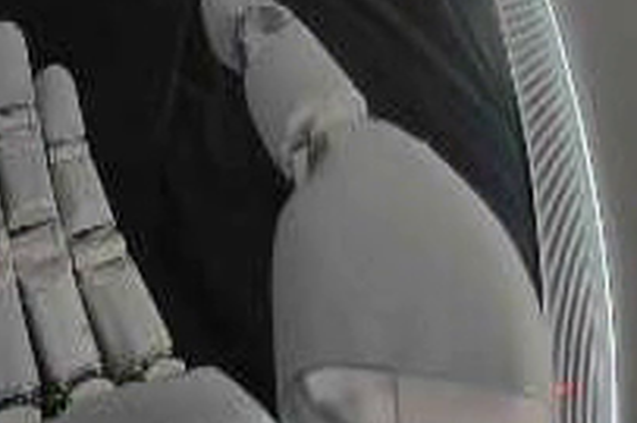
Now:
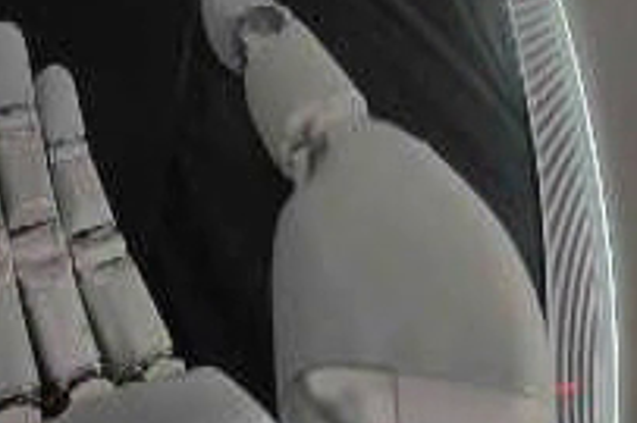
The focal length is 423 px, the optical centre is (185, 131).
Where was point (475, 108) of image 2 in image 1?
[468, 115]
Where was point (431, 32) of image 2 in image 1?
[423, 41]
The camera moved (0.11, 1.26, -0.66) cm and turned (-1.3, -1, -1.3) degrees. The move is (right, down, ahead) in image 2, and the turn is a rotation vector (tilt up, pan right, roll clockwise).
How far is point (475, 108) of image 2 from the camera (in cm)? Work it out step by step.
Same point in image 1: (468, 115)
Lens distortion: too large to triangulate
Estimated depth ≈ 126.8 cm
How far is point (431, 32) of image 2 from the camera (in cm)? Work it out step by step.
Same point in image 1: (423, 41)
Lens distortion: too large to triangulate
Estimated depth ≈ 122.5 cm
